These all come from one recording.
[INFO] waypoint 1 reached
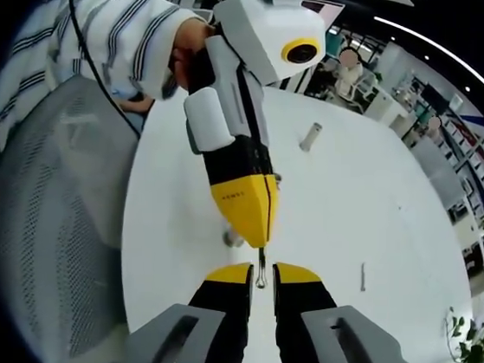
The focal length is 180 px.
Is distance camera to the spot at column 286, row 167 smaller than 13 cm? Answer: no
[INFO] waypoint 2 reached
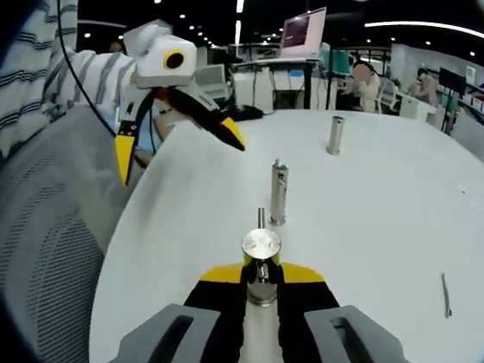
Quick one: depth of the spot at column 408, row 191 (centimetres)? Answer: 18.8
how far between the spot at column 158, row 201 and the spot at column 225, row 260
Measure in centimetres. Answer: 12.5
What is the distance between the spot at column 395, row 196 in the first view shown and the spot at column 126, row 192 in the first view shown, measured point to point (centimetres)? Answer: 60.8
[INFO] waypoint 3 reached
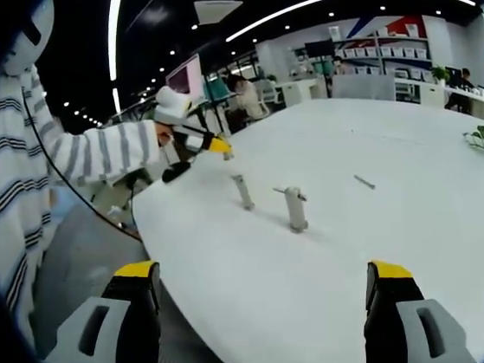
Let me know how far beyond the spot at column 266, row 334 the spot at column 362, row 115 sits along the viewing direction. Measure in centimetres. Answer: 43.1
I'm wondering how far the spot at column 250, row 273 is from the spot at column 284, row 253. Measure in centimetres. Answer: 4.9
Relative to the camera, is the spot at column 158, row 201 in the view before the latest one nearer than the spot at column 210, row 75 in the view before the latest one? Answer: yes
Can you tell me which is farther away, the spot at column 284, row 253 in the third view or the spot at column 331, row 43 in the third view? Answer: spot at column 331, row 43 in the third view
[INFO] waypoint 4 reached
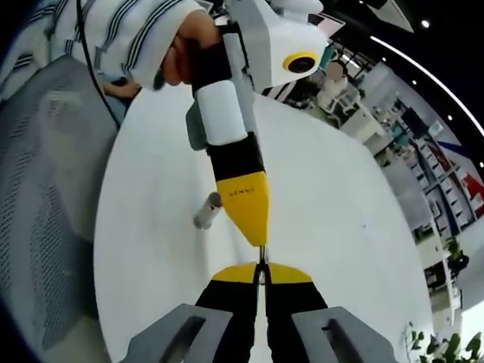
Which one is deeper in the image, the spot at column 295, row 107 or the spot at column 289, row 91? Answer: spot at column 295, row 107
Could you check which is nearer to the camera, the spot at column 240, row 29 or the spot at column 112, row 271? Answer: spot at column 240, row 29
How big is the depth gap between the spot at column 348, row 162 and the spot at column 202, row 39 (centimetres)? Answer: 52.0
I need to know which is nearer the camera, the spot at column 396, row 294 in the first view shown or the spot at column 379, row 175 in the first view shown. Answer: spot at column 396, row 294 in the first view shown
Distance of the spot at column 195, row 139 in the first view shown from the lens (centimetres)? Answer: 9.2
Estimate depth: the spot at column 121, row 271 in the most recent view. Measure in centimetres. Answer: 15.6
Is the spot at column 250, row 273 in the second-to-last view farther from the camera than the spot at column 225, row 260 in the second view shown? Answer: yes
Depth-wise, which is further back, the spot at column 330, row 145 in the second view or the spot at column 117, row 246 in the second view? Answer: spot at column 330, row 145 in the second view
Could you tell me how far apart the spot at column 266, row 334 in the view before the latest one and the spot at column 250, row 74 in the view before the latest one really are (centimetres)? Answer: 618.2
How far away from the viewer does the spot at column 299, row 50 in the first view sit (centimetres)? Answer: 9.7
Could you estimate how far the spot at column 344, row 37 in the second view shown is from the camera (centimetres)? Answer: 120.9
